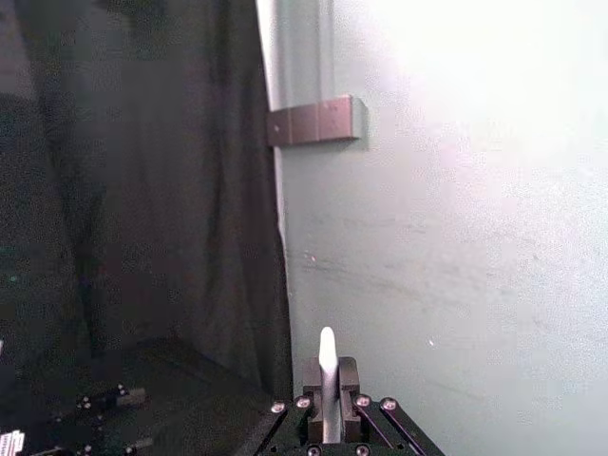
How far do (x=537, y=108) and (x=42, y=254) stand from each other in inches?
37.71

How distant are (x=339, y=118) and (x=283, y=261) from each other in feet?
1.35

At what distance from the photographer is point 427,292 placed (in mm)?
773

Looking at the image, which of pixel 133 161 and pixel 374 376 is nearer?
pixel 133 161

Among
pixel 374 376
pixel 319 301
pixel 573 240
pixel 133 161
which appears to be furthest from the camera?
pixel 319 301

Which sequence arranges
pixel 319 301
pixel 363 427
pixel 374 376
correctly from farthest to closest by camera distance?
pixel 319 301 → pixel 374 376 → pixel 363 427

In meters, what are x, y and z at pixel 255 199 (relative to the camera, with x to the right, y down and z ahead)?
(-0.126, -0.074, 0.978)

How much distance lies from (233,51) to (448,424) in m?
0.98

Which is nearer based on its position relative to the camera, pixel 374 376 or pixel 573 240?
pixel 573 240

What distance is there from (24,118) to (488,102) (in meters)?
0.86

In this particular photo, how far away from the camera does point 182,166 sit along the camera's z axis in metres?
0.90

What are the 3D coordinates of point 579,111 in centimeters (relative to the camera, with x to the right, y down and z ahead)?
(42.1, -17.8, 56.5)

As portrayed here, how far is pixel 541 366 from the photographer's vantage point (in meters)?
0.65

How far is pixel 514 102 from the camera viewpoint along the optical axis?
2.036 ft

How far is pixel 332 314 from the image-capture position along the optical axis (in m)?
0.95

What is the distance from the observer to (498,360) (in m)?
0.69

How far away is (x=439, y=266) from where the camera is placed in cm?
74.8

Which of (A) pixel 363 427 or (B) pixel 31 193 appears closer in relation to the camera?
(A) pixel 363 427

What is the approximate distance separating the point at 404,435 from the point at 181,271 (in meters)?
0.90

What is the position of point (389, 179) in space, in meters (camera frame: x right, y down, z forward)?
(0.182, -0.105, 0.796)

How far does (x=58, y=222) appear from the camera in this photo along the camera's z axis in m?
0.77

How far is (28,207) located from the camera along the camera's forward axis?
0.73m

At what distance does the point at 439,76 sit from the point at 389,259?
0.38 metres
